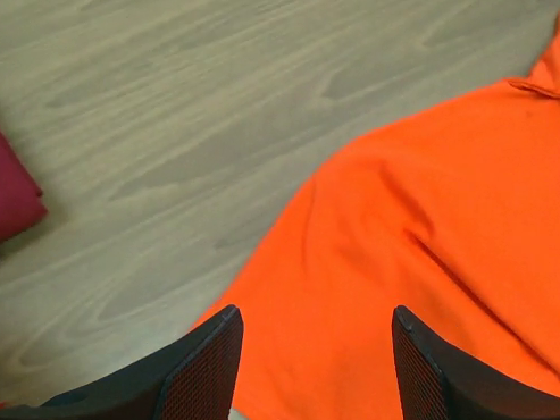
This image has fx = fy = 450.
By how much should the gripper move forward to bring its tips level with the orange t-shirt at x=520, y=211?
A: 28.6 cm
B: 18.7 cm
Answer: B
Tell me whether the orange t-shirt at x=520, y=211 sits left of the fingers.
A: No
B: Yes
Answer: A
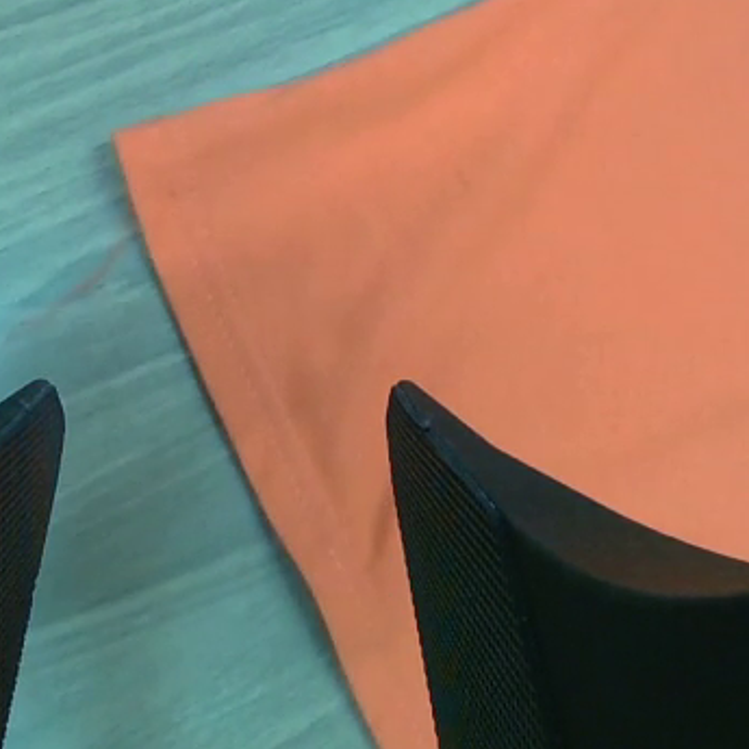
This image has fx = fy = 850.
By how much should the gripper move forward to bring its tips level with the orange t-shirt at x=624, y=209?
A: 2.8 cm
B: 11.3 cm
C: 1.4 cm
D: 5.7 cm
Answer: B
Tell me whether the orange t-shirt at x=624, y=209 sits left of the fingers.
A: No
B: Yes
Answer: A
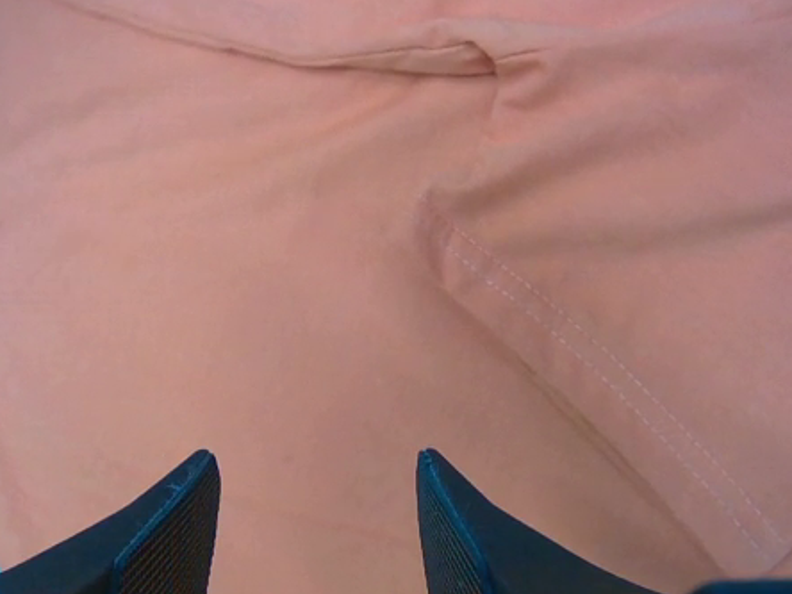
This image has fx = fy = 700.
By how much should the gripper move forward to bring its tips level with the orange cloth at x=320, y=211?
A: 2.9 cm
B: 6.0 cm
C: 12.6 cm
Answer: C
